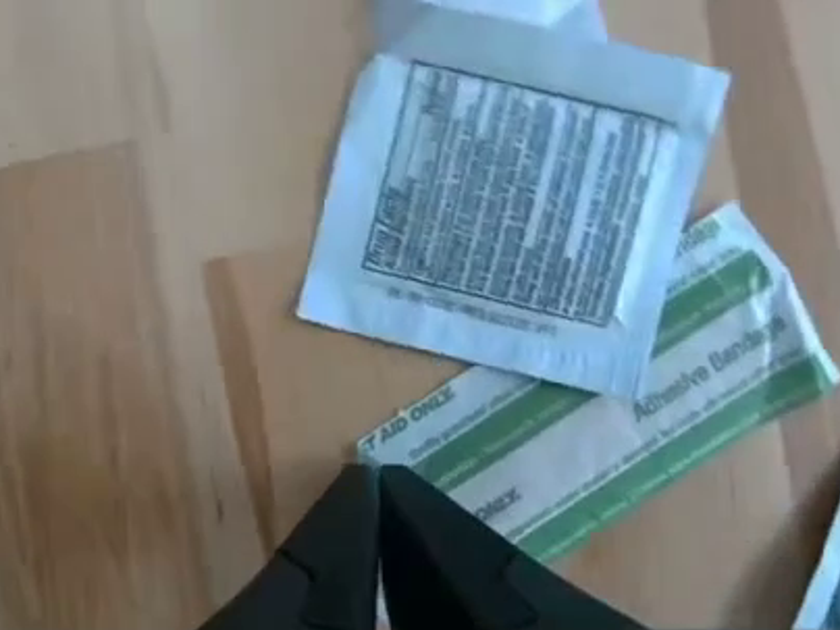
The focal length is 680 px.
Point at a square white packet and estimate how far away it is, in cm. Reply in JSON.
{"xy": [516, 198], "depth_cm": 10.4}
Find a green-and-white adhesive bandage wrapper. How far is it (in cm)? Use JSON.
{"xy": [620, 425], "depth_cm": 10.8}
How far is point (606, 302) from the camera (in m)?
0.11
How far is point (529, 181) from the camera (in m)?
0.10
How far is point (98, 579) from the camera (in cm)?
10.5
